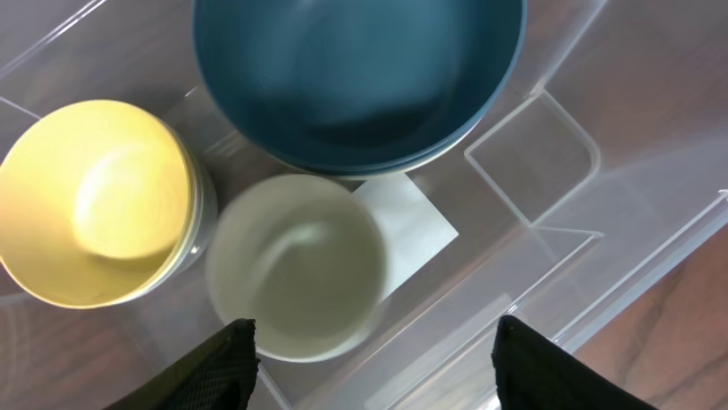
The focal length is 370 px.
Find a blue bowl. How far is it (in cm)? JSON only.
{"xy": [355, 83], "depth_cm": 24.6}
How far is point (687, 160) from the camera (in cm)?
25.9
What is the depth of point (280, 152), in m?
0.18
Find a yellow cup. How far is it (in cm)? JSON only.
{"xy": [99, 180], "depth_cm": 25.5}
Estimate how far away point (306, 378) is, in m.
0.25
